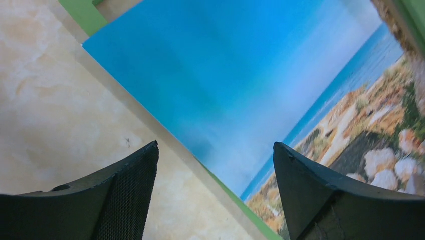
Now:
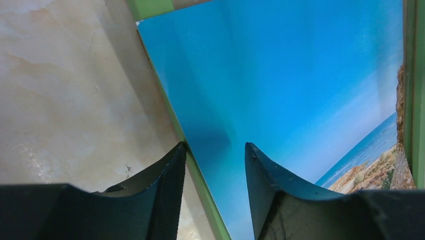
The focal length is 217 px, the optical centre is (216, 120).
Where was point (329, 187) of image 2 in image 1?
[322, 119]
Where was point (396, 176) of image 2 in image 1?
[421, 88]
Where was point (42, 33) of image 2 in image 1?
[47, 69]
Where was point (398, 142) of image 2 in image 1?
[406, 52]
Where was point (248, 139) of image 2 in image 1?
[210, 94]
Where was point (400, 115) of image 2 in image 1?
[393, 23]
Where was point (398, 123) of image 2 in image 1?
[395, 32]
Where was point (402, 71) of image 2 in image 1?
out of view
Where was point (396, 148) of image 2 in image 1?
[407, 58]
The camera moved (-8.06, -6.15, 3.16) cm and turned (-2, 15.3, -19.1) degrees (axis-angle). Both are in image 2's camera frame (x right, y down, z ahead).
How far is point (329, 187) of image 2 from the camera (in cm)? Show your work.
In image 1: (322, 119)
Lens distortion: small
With the camera's turn undone = (322, 119) rotated by (2, -15.3, 19.1) degrees = (254, 135)
Shift in x = 254 − 329 = -75 px
Pixels from centre = 254 − 216 = 38 px
Depth = (focal length × move right − pixels from centre × move ahead) ÷ shift = (217 × (-8.06) − 38 × 3.16) ÷ (-75) = (-1749.02 − 120.08) ÷ (-75) = -1869.1 ÷ (-75) = 24.9 cm
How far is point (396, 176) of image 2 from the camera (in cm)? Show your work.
In image 1: (421, 88)
Lens distortion: small
With the camera's turn undone = (421, 88) rotated by (2, -15.3, 19.1) degrees = (333, 135)
Shift in x = 333 − 396 = -63 px
Pixels from centre = 333 − 216 = 117 px
Depth = (focal length × move right − pixels from centre × move ahead) ÷ shift = (217 × (-8.06) − 117 × 3.16) ÷ (-63) = (-1749.02 − 369.72) ÷ (-63) = -2118.74 ÷ (-63) = 33.6 cm
